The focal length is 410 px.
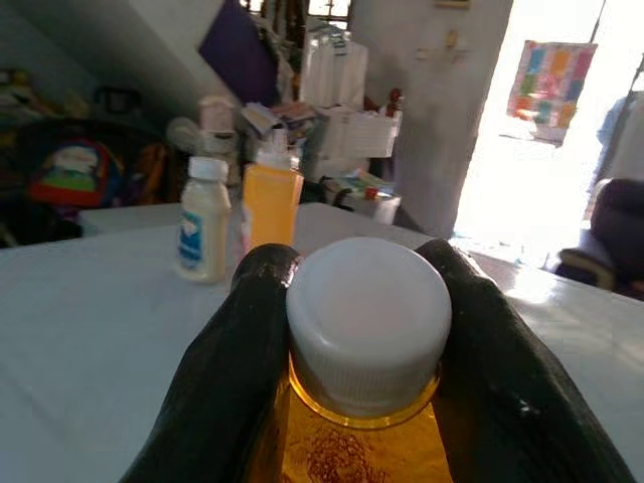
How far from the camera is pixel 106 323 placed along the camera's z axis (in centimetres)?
35.7

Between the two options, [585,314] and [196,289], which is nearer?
[196,289]

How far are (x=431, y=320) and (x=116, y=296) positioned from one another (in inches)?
16.06

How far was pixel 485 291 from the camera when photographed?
71 millimetres

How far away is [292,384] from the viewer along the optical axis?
72 millimetres

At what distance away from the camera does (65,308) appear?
37.0cm

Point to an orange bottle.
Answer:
(363,448)

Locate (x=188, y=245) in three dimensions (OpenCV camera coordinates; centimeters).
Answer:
(-13.9, 0.8, 42.9)

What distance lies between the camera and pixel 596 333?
503 millimetres

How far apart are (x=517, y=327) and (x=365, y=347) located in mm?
24

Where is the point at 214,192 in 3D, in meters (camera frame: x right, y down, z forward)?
(-0.111, -0.046, 0.426)

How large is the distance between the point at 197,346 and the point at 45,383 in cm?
29.0

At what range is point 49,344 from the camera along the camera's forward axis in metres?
0.32

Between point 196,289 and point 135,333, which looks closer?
point 135,333

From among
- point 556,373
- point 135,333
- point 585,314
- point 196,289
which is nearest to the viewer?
point 556,373

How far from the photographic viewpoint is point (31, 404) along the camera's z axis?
0.26 meters

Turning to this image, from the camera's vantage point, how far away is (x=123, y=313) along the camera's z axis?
377 millimetres

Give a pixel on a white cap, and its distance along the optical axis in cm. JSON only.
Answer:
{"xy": [367, 320], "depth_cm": 6.4}
